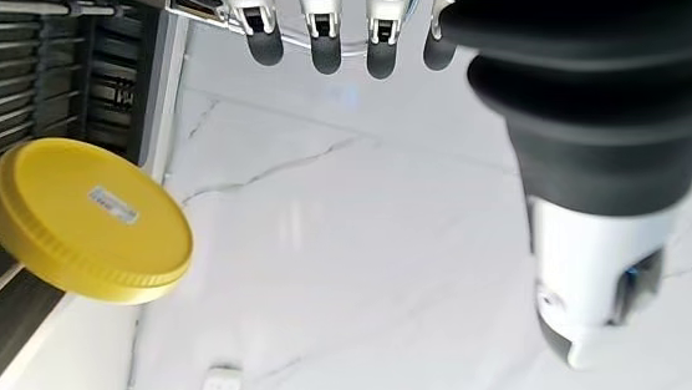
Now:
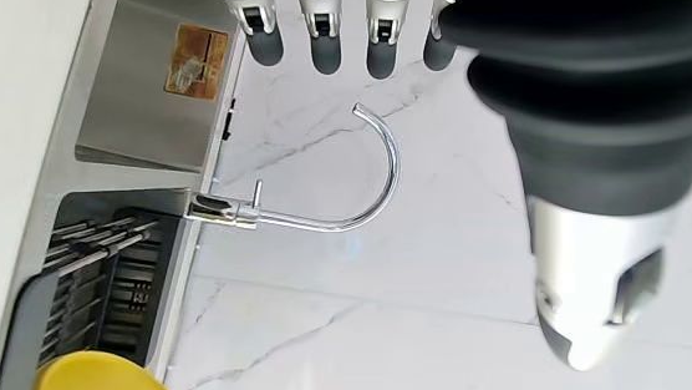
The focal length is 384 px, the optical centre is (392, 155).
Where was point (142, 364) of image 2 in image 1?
[135, 163]
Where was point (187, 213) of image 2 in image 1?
[169, 5]
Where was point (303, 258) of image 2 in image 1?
[302, 84]
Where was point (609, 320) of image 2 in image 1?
on the gripper
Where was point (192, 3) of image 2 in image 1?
out of view
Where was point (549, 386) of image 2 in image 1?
[527, 229]
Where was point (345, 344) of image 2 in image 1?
[342, 173]
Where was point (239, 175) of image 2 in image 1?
out of view
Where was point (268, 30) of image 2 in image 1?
on the gripper
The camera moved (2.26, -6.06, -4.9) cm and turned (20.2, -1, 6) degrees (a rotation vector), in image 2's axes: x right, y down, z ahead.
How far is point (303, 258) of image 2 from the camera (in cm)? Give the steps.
Same point in image 1: (302, 84)
Lens distortion: small
With the camera's turn undone = (302, 84) rotated by (-20.2, 1, -6) degrees = (309, 230)
Parallax in y = 230 - 258 = -28 px
Pixels from centre = 230 - 155 = 75 px
Depth = (focal length * move down - pixels from centre * move ahead) / parallax = (384 * (-6.06) - 75 * (-4.9)) / (-28) = (-2327.04 - (-367.5)) / (-28) = -1959.54 / (-28) = 70.0 cm
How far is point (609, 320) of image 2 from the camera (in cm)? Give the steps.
Same point in image 1: it moves with the camera, so can't triangulate
Depth by eye ~ 7.4 cm
